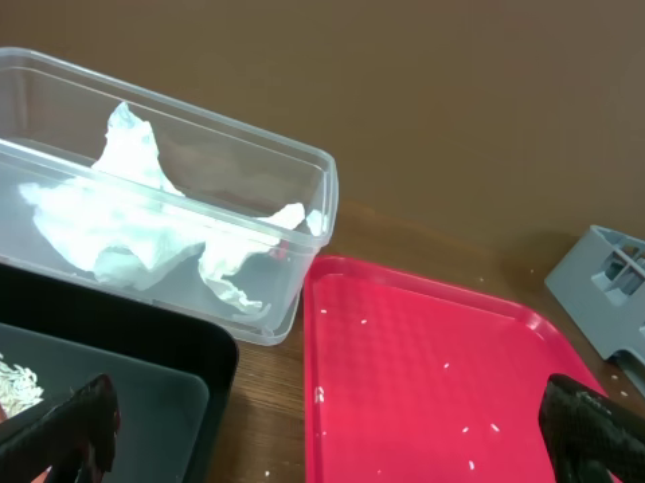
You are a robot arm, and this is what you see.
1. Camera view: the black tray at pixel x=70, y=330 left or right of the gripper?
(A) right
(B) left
B
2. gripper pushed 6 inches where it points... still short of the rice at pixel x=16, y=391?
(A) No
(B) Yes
A
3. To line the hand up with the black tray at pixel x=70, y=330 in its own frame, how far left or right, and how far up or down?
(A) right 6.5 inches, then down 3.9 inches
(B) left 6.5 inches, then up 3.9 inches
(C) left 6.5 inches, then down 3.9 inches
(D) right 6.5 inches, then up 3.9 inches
C
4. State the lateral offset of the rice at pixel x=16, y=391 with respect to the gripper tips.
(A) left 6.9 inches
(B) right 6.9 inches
A
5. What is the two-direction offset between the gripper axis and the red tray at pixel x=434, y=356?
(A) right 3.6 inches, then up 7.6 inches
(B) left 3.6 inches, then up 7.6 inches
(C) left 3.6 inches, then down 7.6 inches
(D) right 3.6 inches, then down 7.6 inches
D
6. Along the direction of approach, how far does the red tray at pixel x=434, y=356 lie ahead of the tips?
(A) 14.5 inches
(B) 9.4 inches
B
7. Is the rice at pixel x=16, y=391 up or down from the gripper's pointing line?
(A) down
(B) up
A
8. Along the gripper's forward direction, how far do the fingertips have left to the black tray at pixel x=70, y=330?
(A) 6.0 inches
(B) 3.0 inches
A
